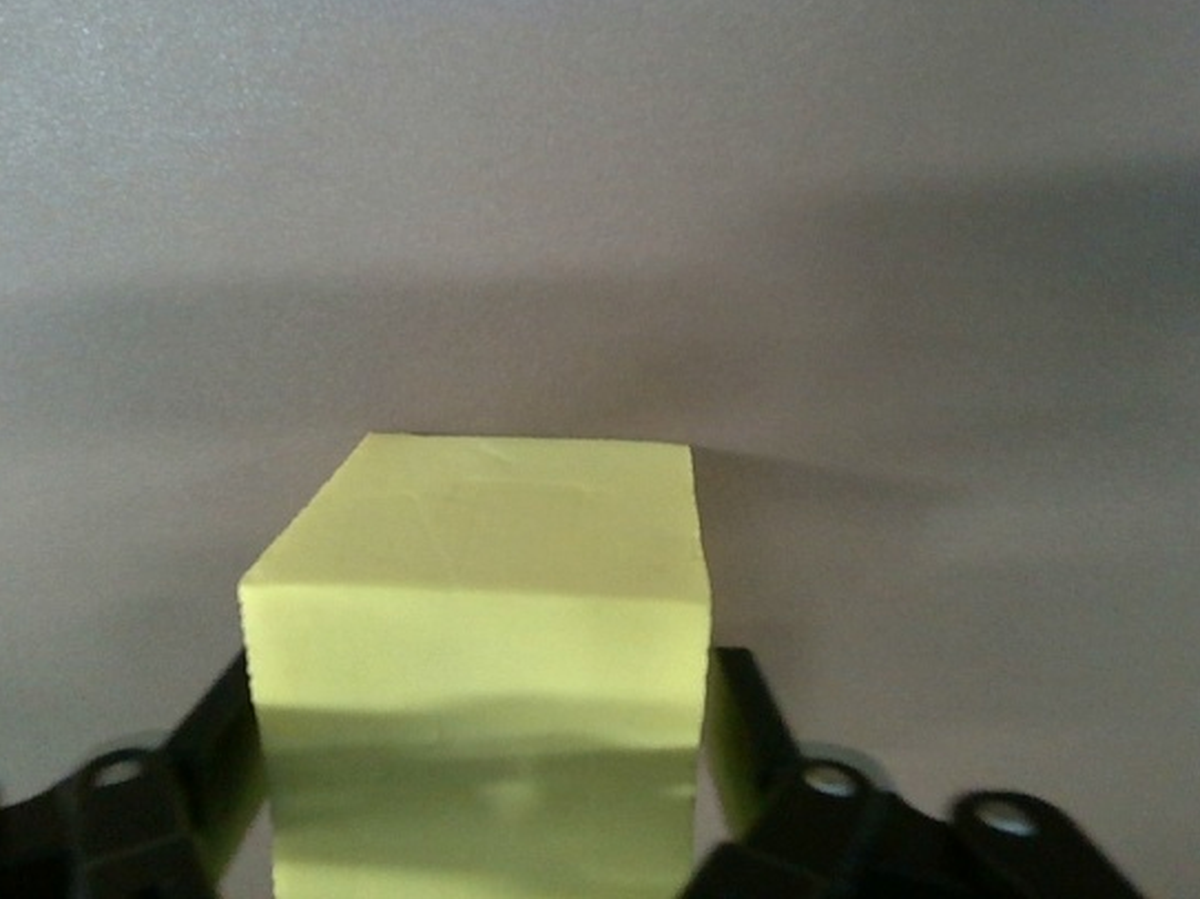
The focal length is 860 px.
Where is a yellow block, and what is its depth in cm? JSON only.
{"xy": [474, 623], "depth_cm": 11.3}
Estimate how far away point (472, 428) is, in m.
0.17
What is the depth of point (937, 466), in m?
0.16
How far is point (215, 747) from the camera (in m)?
0.12
